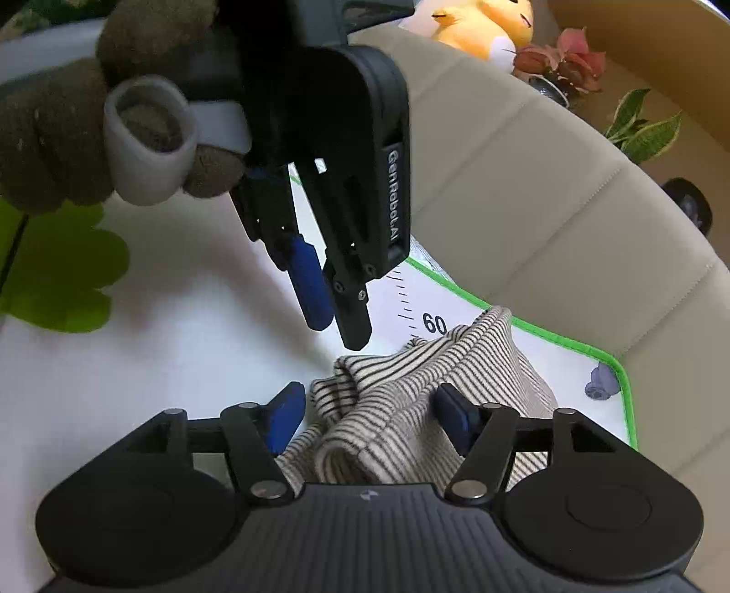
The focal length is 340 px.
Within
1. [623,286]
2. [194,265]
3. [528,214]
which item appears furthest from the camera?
[528,214]

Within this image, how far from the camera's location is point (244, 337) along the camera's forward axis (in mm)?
203

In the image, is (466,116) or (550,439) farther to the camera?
(466,116)

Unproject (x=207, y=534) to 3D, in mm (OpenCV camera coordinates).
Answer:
(-27, 36, 43)

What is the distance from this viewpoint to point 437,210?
0.545 m

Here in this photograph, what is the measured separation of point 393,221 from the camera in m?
0.140

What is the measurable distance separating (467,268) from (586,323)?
0.654 feet

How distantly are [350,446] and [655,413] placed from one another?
45.1cm

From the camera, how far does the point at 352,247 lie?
6.40 inches

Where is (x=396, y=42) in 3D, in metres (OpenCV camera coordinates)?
(0.047, -0.602, 0.588)

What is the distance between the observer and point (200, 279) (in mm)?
206

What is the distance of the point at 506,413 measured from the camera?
9.6cm

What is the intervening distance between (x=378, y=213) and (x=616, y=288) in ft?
1.326

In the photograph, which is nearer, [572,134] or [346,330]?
[346,330]

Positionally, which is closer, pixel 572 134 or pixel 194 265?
pixel 194 265

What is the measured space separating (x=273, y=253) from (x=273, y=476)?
0.165 m

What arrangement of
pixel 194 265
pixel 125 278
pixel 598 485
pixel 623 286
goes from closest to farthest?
pixel 598 485, pixel 125 278, pixel 194 265, pixel 623 286

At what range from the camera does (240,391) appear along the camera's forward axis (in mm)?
180

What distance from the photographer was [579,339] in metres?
0.410

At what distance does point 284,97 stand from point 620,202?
18.00 inches

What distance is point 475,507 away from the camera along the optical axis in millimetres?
54

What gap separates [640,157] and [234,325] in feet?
3.196

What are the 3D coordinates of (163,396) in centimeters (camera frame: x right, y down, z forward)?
(-10.5, 4.0, 14.5)
